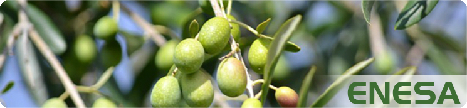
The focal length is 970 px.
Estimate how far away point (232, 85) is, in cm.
54.4
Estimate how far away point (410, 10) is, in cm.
65.8
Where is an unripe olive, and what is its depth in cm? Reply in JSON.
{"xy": [231, 77], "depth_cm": 54.2}
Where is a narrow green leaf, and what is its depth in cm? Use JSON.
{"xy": [278, 51], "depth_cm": 50.2}
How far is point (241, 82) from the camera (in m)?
0.544
